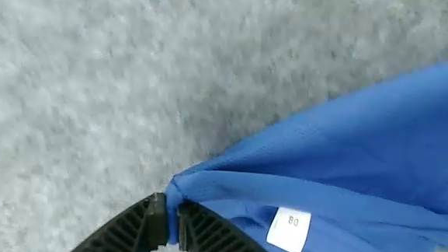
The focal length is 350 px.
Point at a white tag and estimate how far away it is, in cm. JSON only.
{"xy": [289, 230], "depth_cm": 15.9}
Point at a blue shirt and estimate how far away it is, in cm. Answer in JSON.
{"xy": [340, 159], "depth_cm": 14.7}
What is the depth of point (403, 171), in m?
0.151
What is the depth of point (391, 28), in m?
0.140
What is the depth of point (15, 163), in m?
0.157
